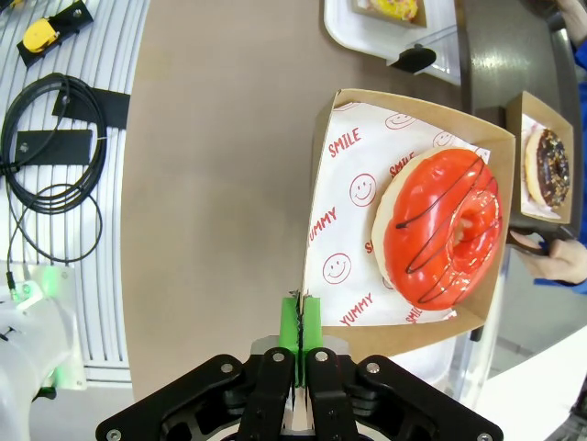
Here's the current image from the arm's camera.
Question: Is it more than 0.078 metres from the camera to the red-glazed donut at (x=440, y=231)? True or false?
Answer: True.

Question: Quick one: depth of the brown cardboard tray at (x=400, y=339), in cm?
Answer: Roughly 18.2 centimetres.

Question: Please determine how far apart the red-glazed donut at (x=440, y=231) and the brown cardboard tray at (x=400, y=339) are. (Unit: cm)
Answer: Approximately 7.4 centimetres.

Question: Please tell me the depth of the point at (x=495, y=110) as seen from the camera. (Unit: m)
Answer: Approximately 0.285 metres.

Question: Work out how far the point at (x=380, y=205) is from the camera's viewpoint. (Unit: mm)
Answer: Around 160 millimetres.

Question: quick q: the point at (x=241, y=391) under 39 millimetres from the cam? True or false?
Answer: False.

